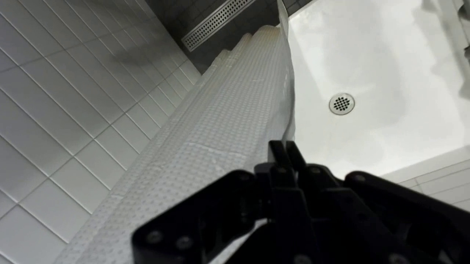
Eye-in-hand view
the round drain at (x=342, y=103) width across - 0.12 metres
